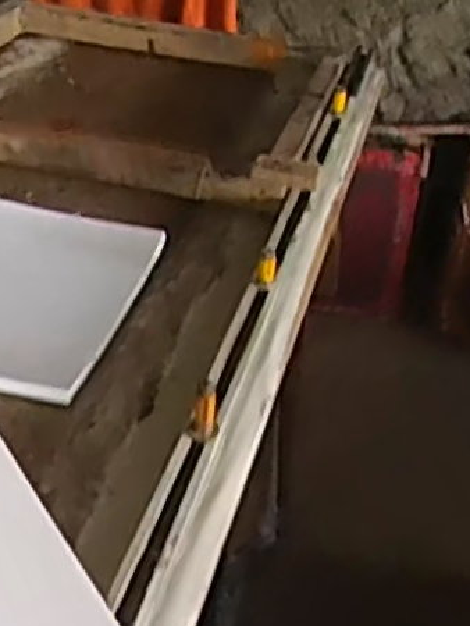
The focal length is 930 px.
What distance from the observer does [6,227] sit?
84.5cm

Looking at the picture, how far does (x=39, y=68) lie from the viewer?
1245 mm

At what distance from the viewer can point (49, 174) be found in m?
1.007

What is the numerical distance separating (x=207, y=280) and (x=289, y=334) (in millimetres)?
107

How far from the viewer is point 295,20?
2.099 meters

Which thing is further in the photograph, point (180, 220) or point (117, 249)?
point (180, 220)

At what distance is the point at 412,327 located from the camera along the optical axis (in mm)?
2217

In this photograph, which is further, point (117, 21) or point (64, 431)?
point (117, 21)

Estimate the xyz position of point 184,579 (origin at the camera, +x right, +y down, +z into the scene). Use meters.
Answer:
(-0.032, 0.163, 0.602)

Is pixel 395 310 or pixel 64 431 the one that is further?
pixel 395 310

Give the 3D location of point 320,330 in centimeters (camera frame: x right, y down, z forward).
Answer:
(20.9, 4.0, 230.7)

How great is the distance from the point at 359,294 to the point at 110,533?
1671 mm

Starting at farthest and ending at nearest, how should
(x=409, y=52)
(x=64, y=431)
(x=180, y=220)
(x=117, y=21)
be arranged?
(x=409, y=52) > (x=117, y=21) > (x=180, y=220) > (x=64, y=431)

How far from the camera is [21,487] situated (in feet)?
1.446

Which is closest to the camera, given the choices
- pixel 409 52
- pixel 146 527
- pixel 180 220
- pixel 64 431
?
pixel 146 527

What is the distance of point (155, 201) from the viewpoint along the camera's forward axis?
3.257 ft

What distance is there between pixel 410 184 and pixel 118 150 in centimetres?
123.9

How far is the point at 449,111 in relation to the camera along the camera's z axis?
212.6 centimetres

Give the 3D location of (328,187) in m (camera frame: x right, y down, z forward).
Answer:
(0.104, -0.139, 1.022)

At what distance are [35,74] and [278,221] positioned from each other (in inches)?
19.92

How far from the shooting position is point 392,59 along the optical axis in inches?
82.89

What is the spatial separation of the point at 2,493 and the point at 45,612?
6.1 centimetres

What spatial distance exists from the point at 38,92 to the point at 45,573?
86.8 centimetres
